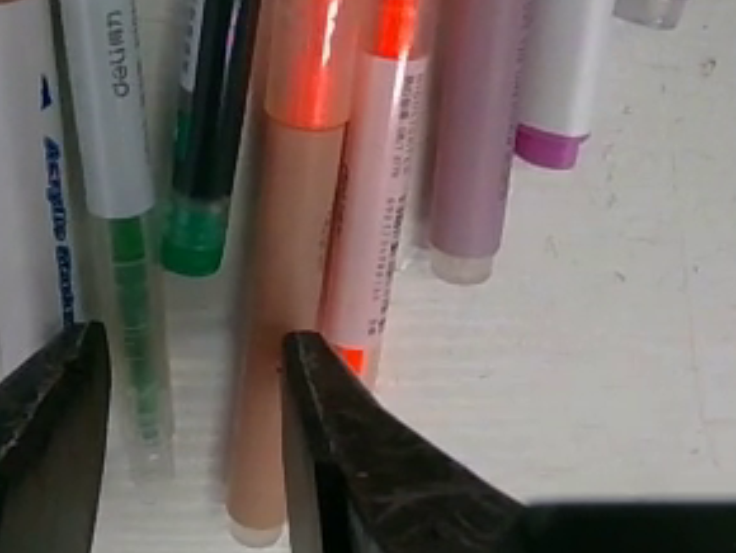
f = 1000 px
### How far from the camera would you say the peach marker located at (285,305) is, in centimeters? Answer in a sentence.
The z-distance from the camera to the peach marker located at (285,305) is 15.5 centimeters.

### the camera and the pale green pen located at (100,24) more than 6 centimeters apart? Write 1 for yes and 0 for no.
1

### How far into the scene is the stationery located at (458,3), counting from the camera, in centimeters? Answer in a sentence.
The distance from the camera to the stationery located at (458,3) is 13.9 centimeters.

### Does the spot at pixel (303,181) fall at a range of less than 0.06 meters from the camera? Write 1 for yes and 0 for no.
0

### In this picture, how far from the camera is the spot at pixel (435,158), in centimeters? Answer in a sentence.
The spot at pixel (435,158) has a depth from the camera of 15.5 centimeters.

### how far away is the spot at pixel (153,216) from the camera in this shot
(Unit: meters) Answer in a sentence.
The distance between the lens and the spot at pixel (153,216) is 0.146 meters.

